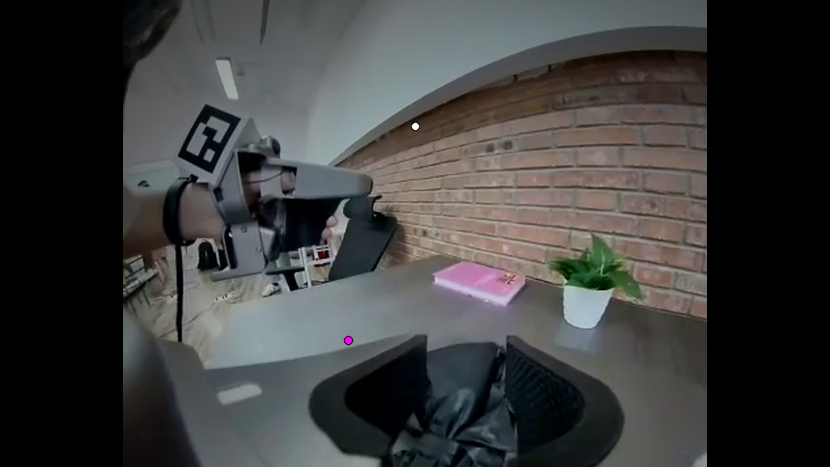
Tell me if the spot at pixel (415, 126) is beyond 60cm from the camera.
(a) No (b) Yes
(b)
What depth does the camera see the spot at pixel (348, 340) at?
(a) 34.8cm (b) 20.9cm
(a)
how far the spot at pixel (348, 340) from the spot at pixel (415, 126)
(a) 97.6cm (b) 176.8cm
(a)
